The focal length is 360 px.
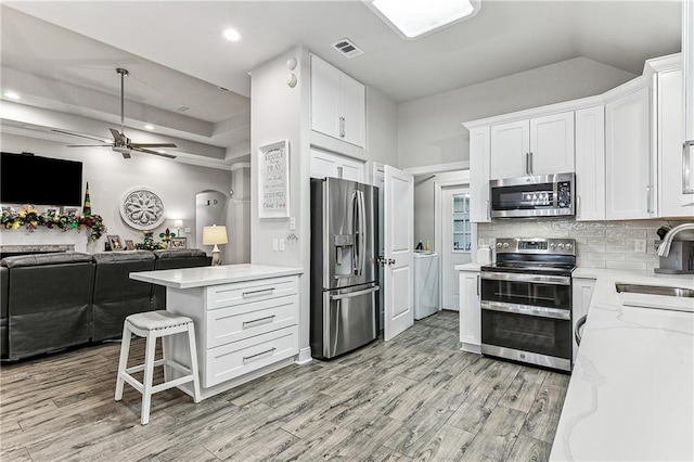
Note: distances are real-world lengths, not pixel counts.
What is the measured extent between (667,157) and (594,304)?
73.7 inches

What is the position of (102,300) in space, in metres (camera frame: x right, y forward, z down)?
(-2.53, 3.72, 0.72)

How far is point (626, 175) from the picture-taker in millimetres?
3002

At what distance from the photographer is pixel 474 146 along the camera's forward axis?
3.88 m

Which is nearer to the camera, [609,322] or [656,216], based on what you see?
[609,322]

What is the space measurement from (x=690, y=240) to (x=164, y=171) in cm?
792

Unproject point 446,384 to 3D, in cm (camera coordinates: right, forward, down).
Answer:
(80, 288, 123)

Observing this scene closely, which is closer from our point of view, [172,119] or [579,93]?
[579,93]

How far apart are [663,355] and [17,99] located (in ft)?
22.5

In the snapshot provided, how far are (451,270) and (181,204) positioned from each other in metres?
5.59

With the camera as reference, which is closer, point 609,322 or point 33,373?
point 609,322

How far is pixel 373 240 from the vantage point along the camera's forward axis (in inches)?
156

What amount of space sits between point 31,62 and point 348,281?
4.68 m

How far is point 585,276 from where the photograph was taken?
2951mm

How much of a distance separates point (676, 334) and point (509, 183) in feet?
8.71

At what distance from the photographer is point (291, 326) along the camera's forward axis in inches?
127

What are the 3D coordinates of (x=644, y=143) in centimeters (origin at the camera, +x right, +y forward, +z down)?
(238, 286, -70)

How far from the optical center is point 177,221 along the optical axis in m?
7.32

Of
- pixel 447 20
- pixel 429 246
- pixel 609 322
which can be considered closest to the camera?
pixel 609 322

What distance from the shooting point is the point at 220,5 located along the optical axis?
276cm

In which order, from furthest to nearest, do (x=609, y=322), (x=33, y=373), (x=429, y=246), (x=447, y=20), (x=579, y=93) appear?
(x=429, y=246), (x=579, y=93), (x=33, y=373), (x=447, y=20), (x=609, y=322)

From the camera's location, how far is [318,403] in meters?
2.53

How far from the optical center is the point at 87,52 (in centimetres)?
409
